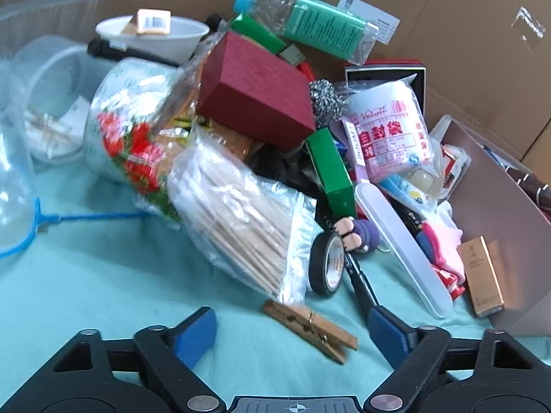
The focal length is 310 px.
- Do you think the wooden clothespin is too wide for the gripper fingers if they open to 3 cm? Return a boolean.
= false
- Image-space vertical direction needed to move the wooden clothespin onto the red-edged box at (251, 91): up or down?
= up
